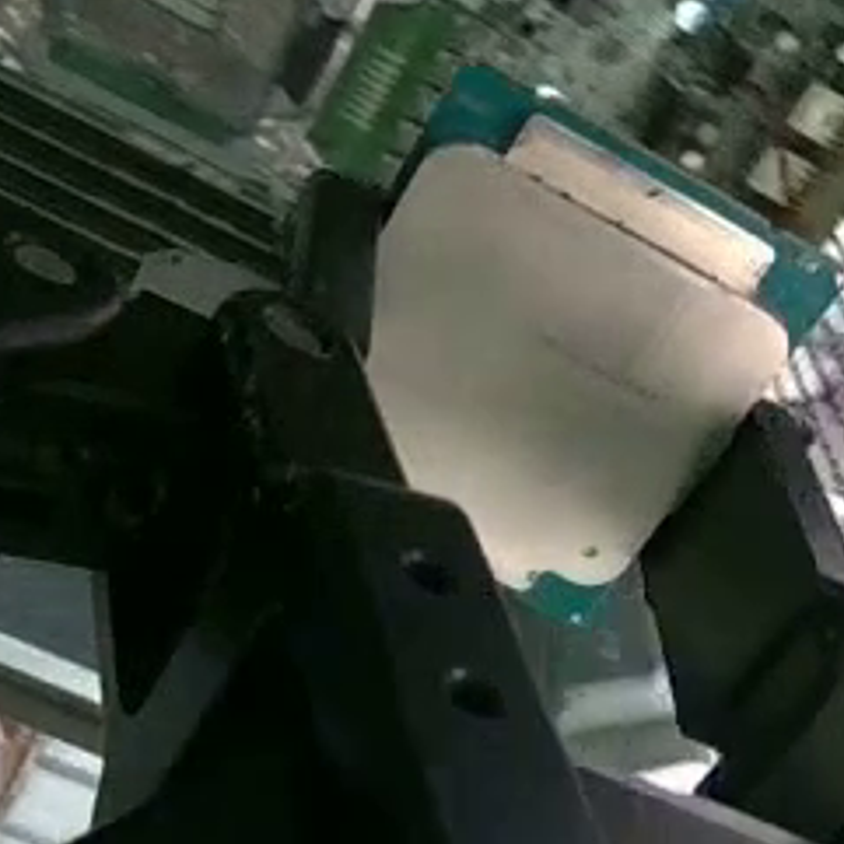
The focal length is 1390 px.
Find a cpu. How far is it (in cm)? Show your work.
Position in the image: (576, 309)
Edge pixels: (385, 223), (713, 457)
Apparent size = √((713 − 385)² + (457 − 223)²) = 403 px
Physical size ≈ 4.3 cm
Depth = focal length × physical size / apparent size = 1390 × 4.3 / 403 = 14.8 cm
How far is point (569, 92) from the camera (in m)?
0.359
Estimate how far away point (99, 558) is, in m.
0.109
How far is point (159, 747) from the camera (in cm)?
9.8
